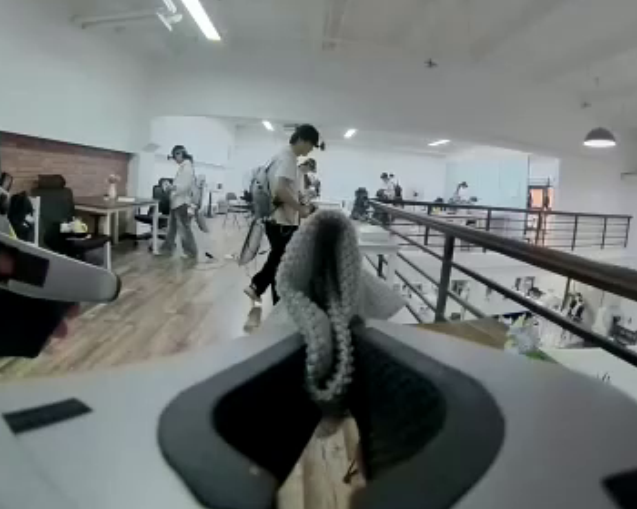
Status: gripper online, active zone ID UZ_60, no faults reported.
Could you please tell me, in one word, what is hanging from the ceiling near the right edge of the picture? Lamp
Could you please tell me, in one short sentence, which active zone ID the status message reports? The active zone ID is UZ_60.
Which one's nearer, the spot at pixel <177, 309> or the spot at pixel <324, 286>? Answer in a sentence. Measured from the camera, the closer of the spot at pixel <177, 309> and the spot at pixel <324, 286> is the spot at pixel <324, 286>.
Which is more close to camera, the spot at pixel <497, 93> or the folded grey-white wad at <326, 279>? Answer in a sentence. Of the folded grey-white wad at <326, 279> and the spot at pixel <497, 93>, the one nearer the lens is the folded grey-white wad at <326, 279>.
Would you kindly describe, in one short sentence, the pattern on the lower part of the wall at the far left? It has a reddish-brown brick pattern.
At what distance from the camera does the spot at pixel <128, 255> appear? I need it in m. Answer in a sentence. The estimated depth of the spot at pixel <128, 255> from the camera is 3.50 m.
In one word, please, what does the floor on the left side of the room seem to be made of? Wood
